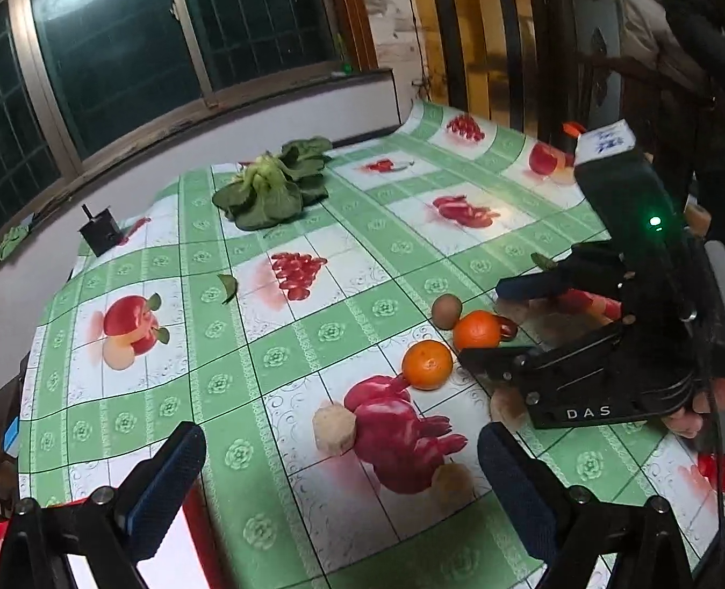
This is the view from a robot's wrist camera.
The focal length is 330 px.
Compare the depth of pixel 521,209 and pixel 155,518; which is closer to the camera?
pixel 155,518
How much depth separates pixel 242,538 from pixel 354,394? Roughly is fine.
0.07 m
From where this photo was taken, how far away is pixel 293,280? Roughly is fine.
0.31 m
